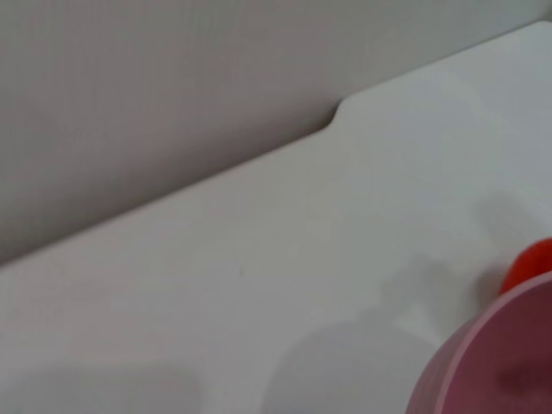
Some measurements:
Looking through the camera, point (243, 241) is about 355 millimetres away.
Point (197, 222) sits 359 millimetres from the camera.
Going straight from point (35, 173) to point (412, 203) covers 266 millimetres.
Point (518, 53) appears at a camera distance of 587 millimetres.
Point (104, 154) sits 346 millimetres from the camera.
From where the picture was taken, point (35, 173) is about 322 millimetres away.
